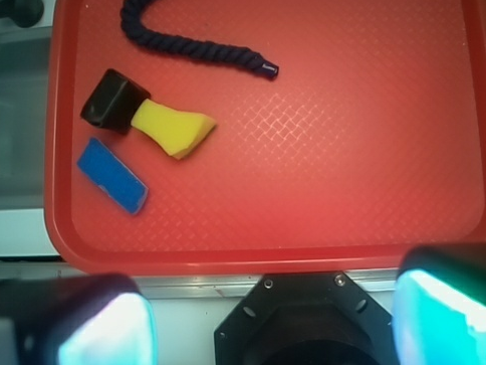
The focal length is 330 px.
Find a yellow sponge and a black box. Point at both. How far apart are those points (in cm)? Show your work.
Yellow sponge: pixel (174, 127), depth ≈ 27.3 cm
Black box: pixel (114, 100), depth ≈ 26.0 cm
Offset in the image plane ≈ 4.9 cm
Depth offset = 27.3 - 26.0 = 1.3 cm
Distance = sqrt(offset in the image plane^2 + depth offset^2) = sqrt(4.9^2 + 1.3^2) = 5.1 cm
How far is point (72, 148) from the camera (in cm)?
29.7
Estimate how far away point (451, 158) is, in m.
0.302
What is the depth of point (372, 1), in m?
0.314
